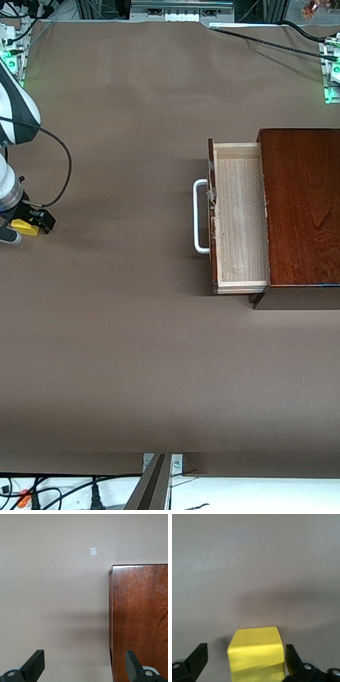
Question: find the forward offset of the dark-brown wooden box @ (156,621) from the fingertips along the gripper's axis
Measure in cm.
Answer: 20.7

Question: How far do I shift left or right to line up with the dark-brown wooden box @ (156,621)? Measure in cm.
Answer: 17.9 right

